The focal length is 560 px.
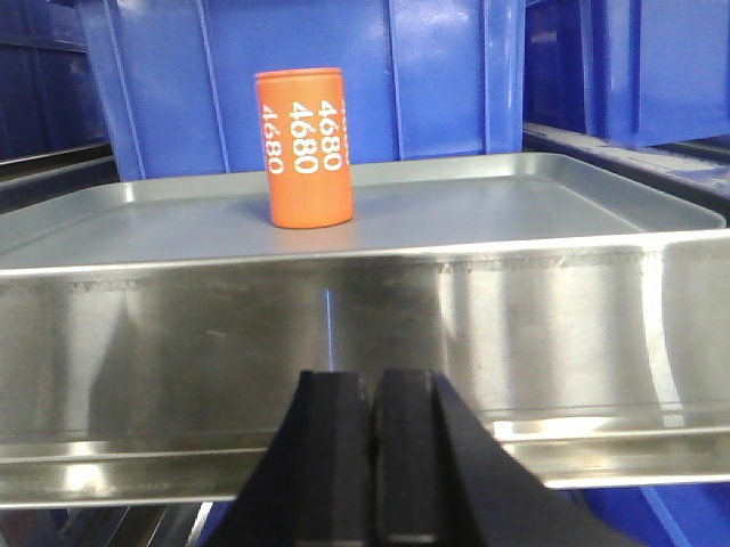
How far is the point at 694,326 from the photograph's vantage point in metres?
0.197

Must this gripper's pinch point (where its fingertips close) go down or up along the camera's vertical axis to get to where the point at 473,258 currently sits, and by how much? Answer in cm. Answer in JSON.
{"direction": "up", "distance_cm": 2.9}

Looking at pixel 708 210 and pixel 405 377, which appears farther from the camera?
pixel 708 210

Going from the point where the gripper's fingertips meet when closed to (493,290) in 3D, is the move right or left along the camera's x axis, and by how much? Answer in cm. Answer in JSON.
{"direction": "right", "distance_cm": 4.6}

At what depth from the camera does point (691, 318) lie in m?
0.196

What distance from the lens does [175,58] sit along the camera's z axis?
42.6cm

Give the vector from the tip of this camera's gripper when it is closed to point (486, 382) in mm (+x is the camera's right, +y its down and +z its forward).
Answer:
(44, 16, 84)

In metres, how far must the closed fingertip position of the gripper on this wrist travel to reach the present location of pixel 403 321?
0.088

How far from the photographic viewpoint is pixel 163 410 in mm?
215

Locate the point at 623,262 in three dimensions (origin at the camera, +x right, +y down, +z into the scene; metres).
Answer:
(0.087, 0.003, 0.192)

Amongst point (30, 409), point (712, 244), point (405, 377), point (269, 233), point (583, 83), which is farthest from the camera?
point (583, 83)

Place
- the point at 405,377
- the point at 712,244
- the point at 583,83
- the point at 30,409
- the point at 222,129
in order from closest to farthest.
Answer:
the point at 405,377, the point at 712,244, the point at 30,409, the point at 222,129, the point at 583,83

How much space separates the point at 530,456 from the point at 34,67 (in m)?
0.828

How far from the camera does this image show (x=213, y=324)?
0.208 meters

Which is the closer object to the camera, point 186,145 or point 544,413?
point 544,413

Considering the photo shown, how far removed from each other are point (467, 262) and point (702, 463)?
13.0cm

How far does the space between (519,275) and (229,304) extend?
10.7cm

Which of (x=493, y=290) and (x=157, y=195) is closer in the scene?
(x=493, y=290)

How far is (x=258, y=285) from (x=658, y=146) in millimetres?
478

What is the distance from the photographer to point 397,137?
44.3 centimetres

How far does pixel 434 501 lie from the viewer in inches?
3.17

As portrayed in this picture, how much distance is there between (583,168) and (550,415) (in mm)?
207

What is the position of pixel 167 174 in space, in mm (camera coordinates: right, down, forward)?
(-159, -64, 454)

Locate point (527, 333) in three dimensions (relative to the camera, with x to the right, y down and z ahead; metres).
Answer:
(0.058, 0.028, 0.203)

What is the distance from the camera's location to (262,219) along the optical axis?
0.343m

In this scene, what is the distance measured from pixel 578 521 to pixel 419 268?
135 millimetres

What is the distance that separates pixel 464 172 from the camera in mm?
430
